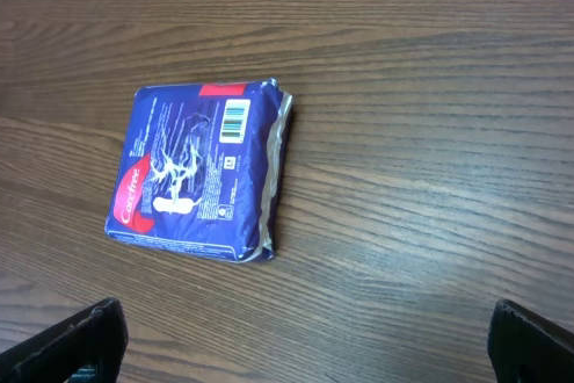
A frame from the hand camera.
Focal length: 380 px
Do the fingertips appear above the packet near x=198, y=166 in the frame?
no
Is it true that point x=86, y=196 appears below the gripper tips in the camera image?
no
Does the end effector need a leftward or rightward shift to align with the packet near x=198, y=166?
left
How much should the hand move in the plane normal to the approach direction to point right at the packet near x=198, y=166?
7.6 centimetres to the left, 2.9 centimetres down
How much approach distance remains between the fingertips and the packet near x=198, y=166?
approx. 17.2 centimetres
